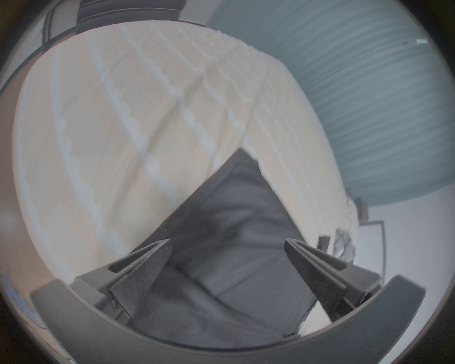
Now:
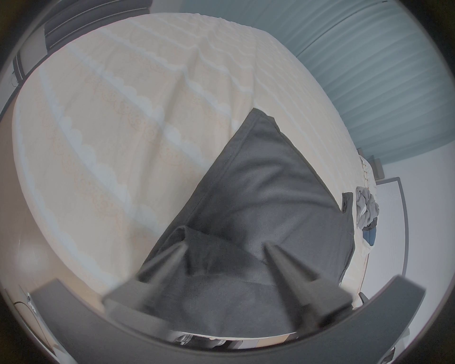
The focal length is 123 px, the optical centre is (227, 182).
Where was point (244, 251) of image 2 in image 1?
[199, 285]
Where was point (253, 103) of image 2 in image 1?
[242, 141]
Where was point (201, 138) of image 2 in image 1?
[179, 174]
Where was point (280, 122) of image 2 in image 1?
[266, 163]
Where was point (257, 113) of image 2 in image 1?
[241, 154]
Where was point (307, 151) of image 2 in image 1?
[287, 194]
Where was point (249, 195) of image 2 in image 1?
[213, 237]
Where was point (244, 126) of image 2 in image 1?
[225, 167]
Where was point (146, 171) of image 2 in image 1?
[120, 198]
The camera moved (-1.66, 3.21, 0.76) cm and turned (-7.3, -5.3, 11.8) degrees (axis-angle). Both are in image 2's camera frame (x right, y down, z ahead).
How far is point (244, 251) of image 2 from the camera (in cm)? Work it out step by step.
In image 1: (199, 285)
Lens distortion: too large to triangulate
Depth by eye ≈ 12.5 cm
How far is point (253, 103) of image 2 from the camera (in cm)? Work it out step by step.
In image 1: (242, 141)
Lens distortion: too large to triangulate
Depth by eye ≈ 18.1 cm
